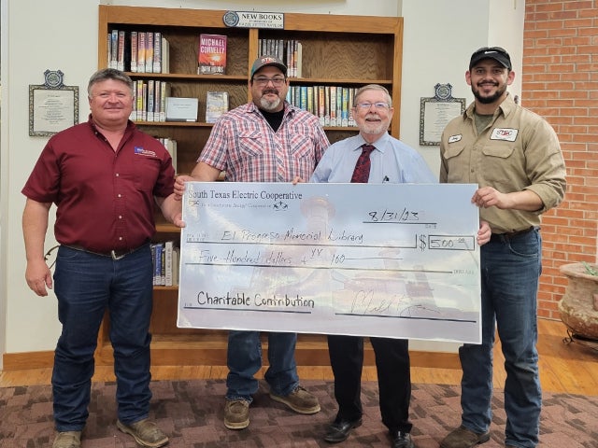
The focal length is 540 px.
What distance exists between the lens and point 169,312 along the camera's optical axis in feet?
12.5

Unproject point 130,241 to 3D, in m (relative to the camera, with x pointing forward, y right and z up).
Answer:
(2.24, -0.70, -0.07)

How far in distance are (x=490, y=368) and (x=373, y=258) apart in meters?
0.79

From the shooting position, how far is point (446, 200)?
206cm

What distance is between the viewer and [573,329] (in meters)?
3.94

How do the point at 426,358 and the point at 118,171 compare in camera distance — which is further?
the point at 426,358

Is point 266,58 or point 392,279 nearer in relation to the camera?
point 392,279

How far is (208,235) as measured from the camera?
221 centimetres

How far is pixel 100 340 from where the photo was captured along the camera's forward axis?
3.40 m

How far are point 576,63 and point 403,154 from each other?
316 cm

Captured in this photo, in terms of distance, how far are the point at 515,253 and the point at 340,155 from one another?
2.72ft

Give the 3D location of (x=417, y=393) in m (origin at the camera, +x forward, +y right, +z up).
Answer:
(3.04, 0.67, -0.96)

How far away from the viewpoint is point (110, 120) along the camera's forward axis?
2197 millimetres

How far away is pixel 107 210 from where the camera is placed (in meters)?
2.18

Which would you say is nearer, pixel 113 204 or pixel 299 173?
pixel 113 204

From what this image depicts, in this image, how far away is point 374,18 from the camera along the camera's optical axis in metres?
3.40

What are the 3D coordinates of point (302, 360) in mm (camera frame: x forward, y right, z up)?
(3514, 21, -898)

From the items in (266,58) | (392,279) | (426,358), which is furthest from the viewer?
(426,358)

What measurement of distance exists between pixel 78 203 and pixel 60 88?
1350 mm

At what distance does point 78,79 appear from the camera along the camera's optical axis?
324 centimetres

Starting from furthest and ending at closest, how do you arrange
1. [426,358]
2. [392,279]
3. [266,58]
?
[426,358] → [266,58] → [392,279]

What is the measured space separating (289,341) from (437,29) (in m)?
2.13

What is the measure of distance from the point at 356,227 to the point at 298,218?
237 millimetres
